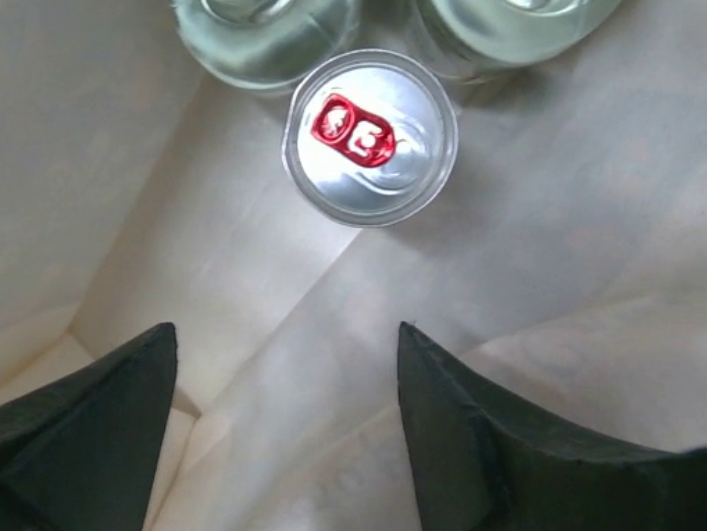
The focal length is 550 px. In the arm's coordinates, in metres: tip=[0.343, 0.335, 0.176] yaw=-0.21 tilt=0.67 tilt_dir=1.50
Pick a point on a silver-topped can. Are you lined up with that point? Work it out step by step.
Silver-topped can: pixel (371, 139)
Where the gripper would land, going straight down: (327, 243)
Offset right in the picture: about 0.021 m
Offset up in the picture: about 0.053 m
Picture right, in the arm's axes = (cos(yaw), sin(yaw)) = (cos(-0.21), sin(-0.21)) = (0.978, -0.208)
Picture up, in the arm's axes = (-sin(yaw), cos(yaw)) = (0.208, 0.978)
Move = offset right * picture right + offset up * picture up = 0.021 * (0.978, -0.208) + 0.053 * (0.208, 0.978) = (0.032, 0.047) m
New position = tip + move = (0.343, 0.335) + (0.032, 0.047) = (0.375, 0.382) m
Distance to move = sqrt(0.032^2 + 0.047^2) = 0.057 m
Lined up (within 0.02 m)? 0.057 >= 0.02, so no
